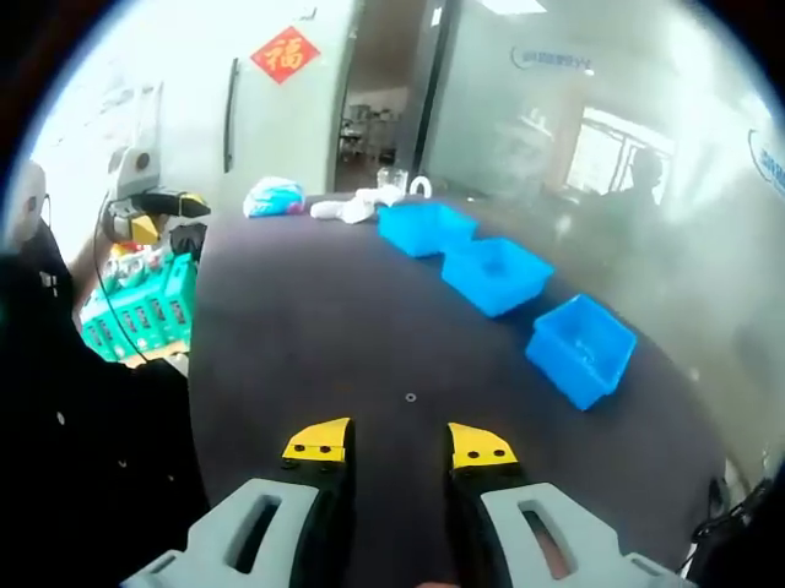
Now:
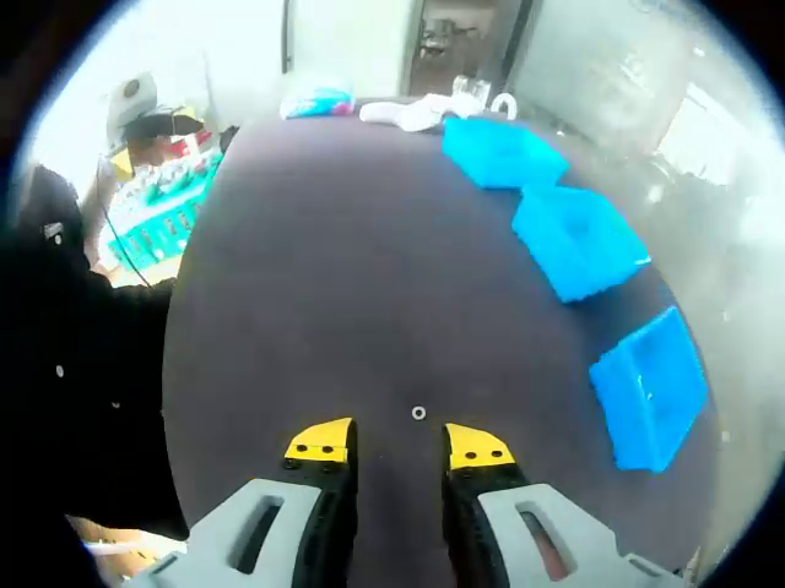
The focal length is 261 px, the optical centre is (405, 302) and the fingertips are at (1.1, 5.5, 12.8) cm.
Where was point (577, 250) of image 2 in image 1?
[493, 280]
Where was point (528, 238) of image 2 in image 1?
[455, 283]
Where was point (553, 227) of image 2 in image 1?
[472, 269]
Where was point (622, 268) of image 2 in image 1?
[530, 282]
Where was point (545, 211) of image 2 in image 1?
[464, 260]
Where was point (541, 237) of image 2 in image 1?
[464, 278]
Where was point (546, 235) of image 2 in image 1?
[468, 276]
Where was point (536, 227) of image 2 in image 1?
[459, 272]
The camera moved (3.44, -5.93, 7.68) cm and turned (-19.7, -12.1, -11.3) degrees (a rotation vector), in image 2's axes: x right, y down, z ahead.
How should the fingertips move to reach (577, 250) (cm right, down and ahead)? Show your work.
In image 1: (493, 280)
Lens distortion: too large to triangulate
Depth ≈ 18.8 cm
Right of the camera ≈ 14.9 cm
Down from the camera ≈ -4.6 cm
From the fingertips = (right, down, depth) - fingertips = (14.9, -4.6, 18.8) - (1.1, 5.5, 12.8) = (13.8, -10.1, 6.0) cm
Between the fingers? no
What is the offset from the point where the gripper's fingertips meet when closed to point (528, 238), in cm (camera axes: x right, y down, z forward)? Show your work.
In image 1: (455, 283)
Lens distortion: too large to triangulate
Depth ≈ 24.5 cm
Right of the camera ≈ 12.8 cm
Down from the camera ≈ -6.7 cm
From the fingertips = (right, down, depth) - fingertips = (12.8, -6.7, 24.5) - (1.1, 5.5, 12.8) = (11.7, -12.2, 11.7) cm
Between the fingers? no
